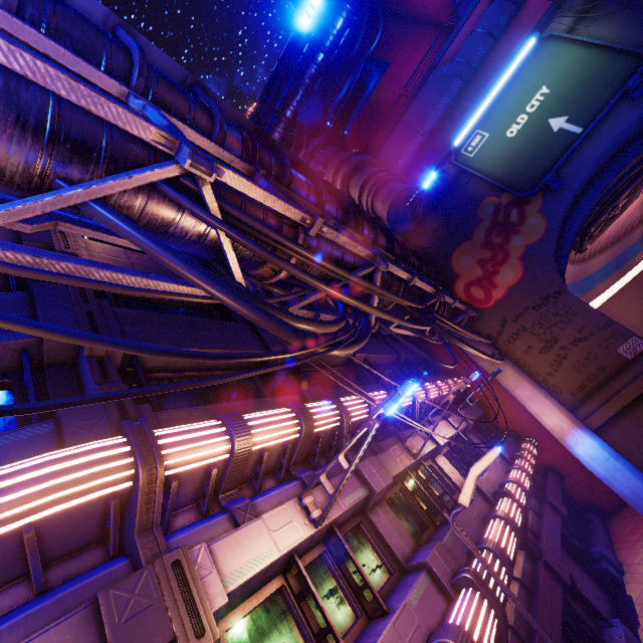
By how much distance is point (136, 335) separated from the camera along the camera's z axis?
6961mm

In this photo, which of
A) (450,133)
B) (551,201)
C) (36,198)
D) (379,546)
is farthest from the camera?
(450,133)

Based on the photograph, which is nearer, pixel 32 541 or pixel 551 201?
pixel 32 541

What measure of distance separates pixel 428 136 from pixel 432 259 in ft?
33.4

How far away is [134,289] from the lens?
3359mm

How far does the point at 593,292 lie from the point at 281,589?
40038mm

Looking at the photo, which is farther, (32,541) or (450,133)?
(450,133)

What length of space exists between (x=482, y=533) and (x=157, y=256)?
10.1 metres

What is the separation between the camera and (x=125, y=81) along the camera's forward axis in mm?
5195

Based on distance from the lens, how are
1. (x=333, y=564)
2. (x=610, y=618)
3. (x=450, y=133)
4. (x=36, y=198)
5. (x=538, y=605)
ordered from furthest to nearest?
1. (x=450, y=133)
2. (x=610, y=618)
3. (x=538, y=605)
4. (x=333, y=564)
5. (x=36, y=198)

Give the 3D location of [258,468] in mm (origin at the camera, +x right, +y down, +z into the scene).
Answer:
(-1196, 2804, 6125)

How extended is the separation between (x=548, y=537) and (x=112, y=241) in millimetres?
15070

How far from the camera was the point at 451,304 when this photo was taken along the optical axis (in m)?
14.0

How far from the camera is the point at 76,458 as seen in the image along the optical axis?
394 centimetres

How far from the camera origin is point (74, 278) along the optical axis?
2.96 m

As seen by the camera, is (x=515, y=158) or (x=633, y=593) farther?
(x=515, y=158)

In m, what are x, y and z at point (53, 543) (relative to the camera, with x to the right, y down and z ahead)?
(-3.14, 2.60, 3.77)

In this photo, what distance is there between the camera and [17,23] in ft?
12.8

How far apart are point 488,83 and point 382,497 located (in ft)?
86.7

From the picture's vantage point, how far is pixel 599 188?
712 inches

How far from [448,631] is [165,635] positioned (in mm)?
4396

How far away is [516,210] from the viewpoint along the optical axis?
59.5ft

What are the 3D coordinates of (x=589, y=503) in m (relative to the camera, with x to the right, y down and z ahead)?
(13.88, 9.46, 16.67)
